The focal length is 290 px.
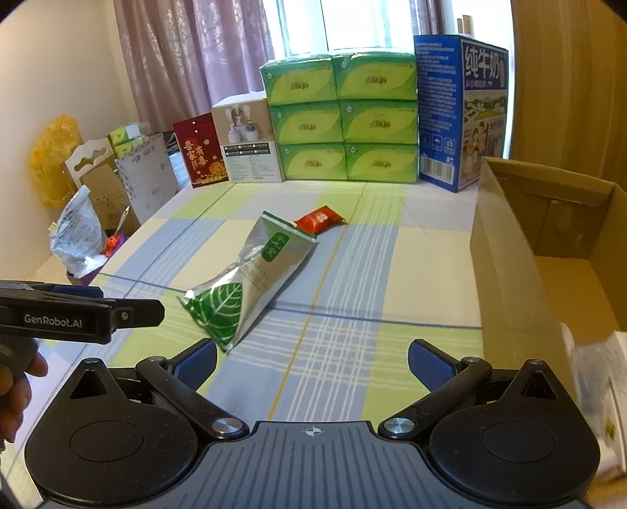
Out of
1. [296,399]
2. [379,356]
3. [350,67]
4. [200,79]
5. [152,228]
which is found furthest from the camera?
[200,79]

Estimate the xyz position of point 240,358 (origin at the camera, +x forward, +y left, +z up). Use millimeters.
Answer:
(284, 73, -89)

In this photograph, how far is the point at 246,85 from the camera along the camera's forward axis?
130.1 centimetres

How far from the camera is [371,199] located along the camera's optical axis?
1.599ft

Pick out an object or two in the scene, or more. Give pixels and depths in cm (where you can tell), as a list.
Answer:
- blurred white box (599, 387)
- pouch (246, 282): 31.5 cm
- blue milk carton (458, 114): 38.0 cm
- red sachet (319, 219): 42.4 cm
- cardboard box (549, 250): 30.8 cm

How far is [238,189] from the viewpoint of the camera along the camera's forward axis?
595 millimetres

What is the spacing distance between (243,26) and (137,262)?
1.355 metres

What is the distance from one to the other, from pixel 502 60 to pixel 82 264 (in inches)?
56.10

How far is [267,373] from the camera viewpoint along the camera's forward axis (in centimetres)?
26.7

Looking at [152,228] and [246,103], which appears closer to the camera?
[246,103]

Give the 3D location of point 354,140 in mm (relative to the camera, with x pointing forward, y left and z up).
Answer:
(488, -75, 234)

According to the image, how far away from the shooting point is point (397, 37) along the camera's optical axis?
1.111m

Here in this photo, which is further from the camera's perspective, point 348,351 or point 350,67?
point 350,67

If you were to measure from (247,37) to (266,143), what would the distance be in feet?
3.643

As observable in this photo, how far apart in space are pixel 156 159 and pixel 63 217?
0.533m

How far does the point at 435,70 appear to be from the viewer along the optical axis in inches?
14.23

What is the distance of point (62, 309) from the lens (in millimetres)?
108

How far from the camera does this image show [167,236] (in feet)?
1.624
